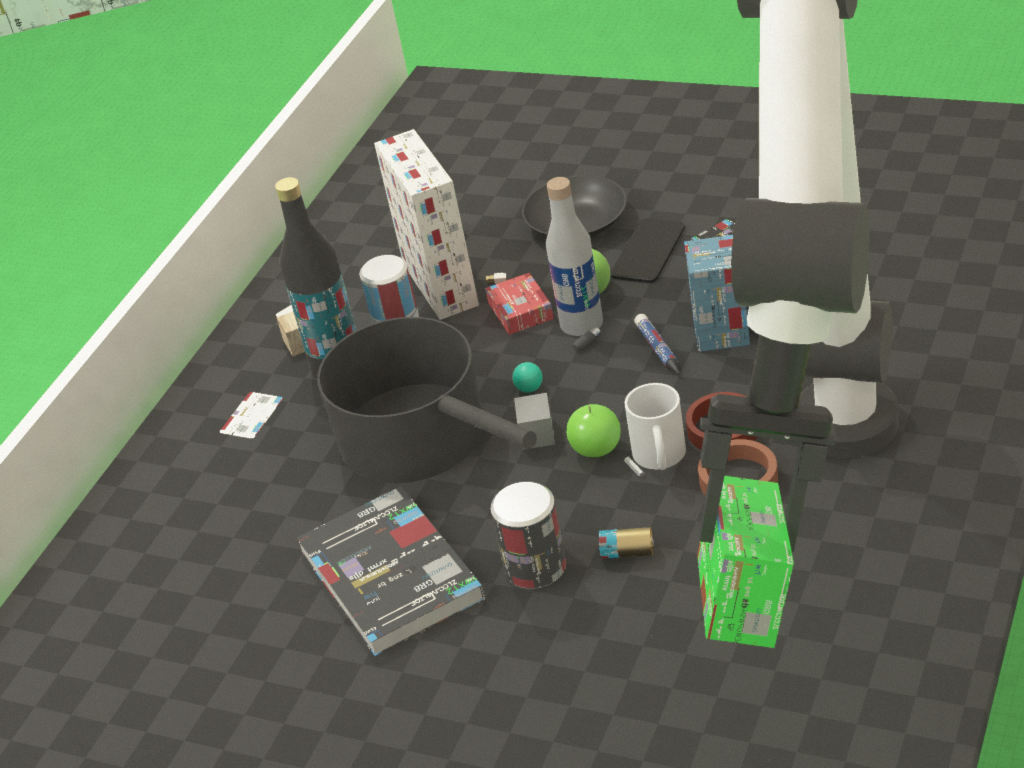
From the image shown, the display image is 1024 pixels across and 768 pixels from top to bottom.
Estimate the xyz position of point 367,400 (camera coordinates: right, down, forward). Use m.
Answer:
(-0.194, 0.022, 2.466)

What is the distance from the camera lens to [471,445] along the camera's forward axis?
235.6 cm

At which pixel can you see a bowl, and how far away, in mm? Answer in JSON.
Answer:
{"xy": [589, 203], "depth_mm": 2743}

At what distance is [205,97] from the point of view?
15.079 feet

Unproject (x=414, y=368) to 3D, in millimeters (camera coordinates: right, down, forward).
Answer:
(-131, -21, 2461)

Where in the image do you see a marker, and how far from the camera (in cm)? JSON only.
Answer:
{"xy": [657, 342], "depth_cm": 244.5}

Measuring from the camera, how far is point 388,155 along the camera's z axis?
2540mm

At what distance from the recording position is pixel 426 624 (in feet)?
6.989

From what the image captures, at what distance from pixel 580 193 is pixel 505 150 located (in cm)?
20.7

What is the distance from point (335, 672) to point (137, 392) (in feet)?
2.072

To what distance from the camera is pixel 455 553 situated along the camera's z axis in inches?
86.13

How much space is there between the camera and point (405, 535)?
2.224 m

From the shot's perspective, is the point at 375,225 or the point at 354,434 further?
the point at 375,225

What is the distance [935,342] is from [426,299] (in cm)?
72.0

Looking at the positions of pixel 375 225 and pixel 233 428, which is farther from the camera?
pixel 375 225

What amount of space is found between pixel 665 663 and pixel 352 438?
0.522 metres

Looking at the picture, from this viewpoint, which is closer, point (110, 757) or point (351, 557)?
point (110, 757)

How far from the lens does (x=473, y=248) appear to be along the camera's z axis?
8.893 feet

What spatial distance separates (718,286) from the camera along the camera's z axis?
237.5 centimetres
